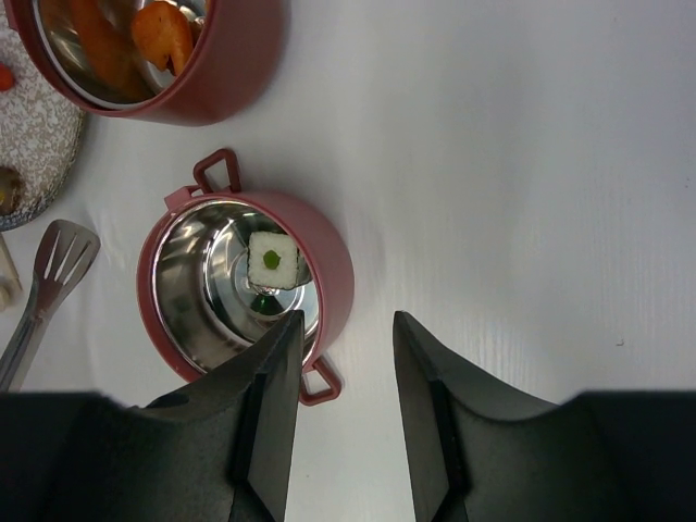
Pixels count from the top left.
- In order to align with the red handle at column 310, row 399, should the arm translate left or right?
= left
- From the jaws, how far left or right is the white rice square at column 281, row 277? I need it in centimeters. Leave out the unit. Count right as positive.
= -5.0
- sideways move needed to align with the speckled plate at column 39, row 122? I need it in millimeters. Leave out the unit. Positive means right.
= -279
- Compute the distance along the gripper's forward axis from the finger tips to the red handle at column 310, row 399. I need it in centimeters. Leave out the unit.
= 6.2
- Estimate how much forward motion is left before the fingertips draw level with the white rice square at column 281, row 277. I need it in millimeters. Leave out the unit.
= 113
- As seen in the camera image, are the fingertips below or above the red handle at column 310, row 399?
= above
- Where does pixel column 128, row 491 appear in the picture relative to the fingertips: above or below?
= below
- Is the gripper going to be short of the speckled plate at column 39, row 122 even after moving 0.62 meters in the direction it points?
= no
